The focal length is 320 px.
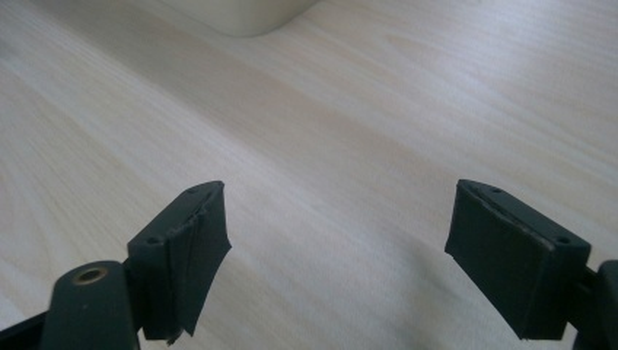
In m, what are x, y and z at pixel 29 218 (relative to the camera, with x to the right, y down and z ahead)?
(-0.116, 0.018, 0.131)

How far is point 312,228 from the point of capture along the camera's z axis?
12.6cm

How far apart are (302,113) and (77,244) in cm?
11.0

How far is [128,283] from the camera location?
0.204ft

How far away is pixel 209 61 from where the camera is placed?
0.175m

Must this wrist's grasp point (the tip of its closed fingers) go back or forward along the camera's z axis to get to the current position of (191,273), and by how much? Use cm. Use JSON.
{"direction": "back", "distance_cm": 4.0}

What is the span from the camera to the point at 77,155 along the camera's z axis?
14.6cm

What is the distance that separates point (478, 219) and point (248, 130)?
106mm

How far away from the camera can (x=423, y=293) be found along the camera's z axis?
0.113 metres

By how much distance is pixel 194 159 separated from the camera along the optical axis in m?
0.144

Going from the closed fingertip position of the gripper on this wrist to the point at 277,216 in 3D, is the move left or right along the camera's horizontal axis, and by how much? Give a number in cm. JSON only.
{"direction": "left", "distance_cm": 2.1}

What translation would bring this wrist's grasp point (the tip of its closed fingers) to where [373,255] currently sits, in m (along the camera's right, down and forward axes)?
(0.016, 0.024, 0.007)

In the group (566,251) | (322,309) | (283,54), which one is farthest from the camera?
(283,54)

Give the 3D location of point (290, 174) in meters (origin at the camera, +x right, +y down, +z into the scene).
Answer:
(-0.008, 0.000, 0.138)

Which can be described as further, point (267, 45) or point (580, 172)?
point (267, 45)

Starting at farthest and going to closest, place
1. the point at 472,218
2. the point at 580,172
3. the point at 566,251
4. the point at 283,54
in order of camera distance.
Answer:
the point at 283,54 → the point at 580,172 → the point at 472,218 → the point at 566,251

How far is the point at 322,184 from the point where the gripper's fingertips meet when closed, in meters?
0.024

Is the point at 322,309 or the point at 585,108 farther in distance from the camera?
the point at 585,108

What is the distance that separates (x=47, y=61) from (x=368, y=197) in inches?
7.65

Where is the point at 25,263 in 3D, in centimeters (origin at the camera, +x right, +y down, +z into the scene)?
(-10.9, 3.4, 12.2)

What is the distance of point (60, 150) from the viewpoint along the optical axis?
0.148 m

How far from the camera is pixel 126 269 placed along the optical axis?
0.063 meters

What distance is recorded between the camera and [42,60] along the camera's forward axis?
0.180 m

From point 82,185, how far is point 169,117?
0.049 m

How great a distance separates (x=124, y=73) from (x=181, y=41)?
37 millimetres

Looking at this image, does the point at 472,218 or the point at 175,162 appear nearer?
the point at 472,218

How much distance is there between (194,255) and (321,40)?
14.9cm
